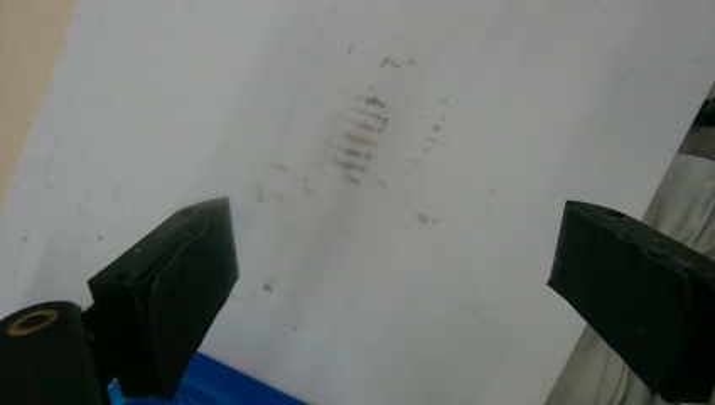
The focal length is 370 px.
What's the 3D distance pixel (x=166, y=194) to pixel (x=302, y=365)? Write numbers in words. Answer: nineteen centimetres
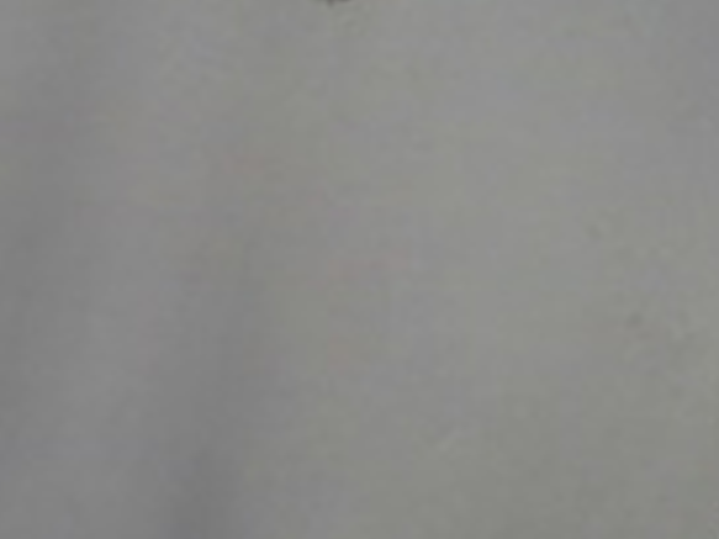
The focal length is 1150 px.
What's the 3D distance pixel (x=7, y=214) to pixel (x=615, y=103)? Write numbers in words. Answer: twelve centimetres
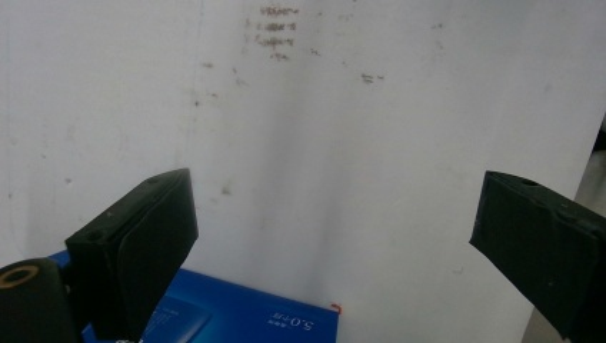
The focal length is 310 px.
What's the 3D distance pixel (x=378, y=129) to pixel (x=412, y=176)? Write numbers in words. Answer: four centimetres
